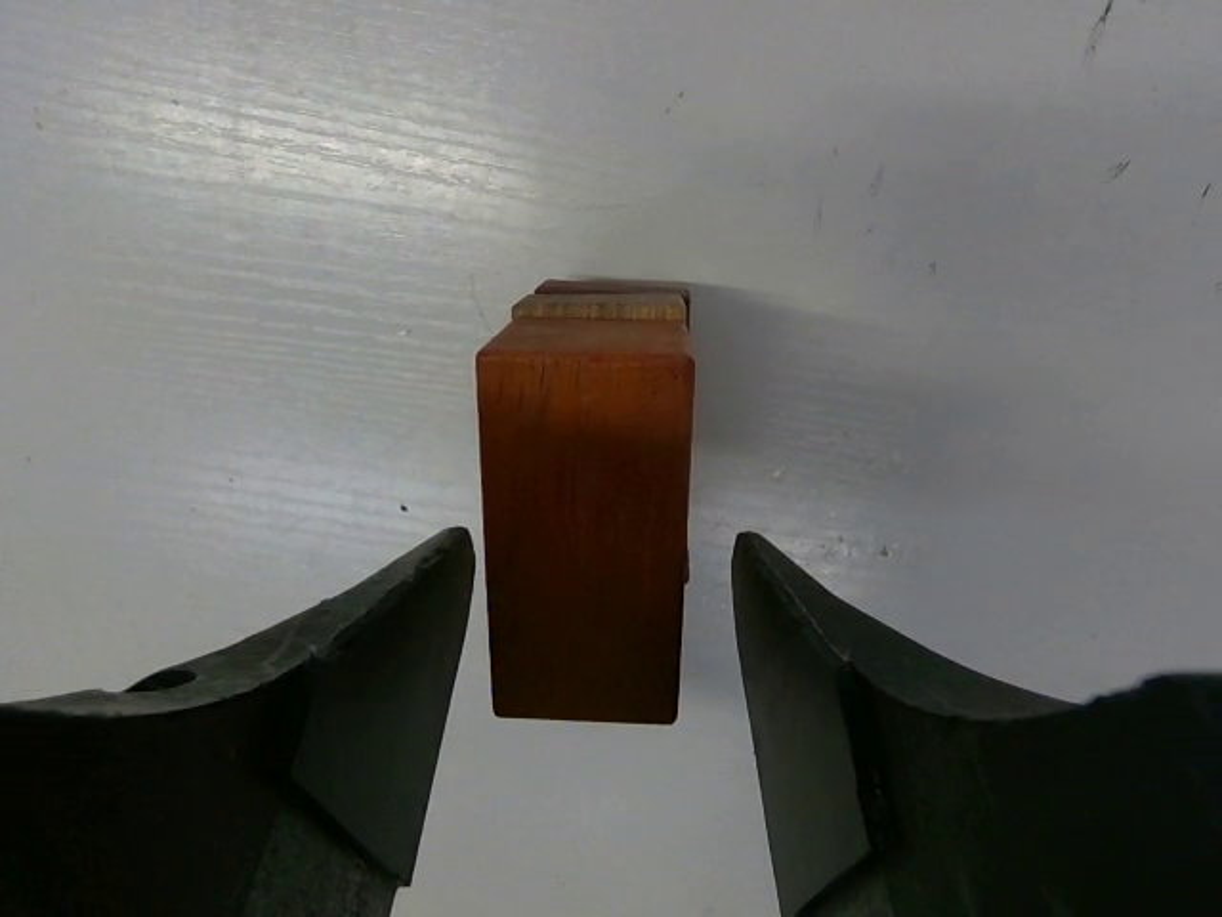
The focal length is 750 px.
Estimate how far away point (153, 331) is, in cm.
17.4
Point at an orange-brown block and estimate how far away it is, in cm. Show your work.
Pixel: (583, 396)
Edges: (485, 518), (686, 522)
Size in the image = √((686 − 485)² + (522 − 518)²) = 201 px
Physical size ≈ 2.9 cm
Distance from the camera = focal length × physical size ÷ size in the image = 750 × 2.9 ÷ 201 = 10.8 cm
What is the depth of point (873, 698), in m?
0.07
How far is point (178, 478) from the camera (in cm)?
18.6
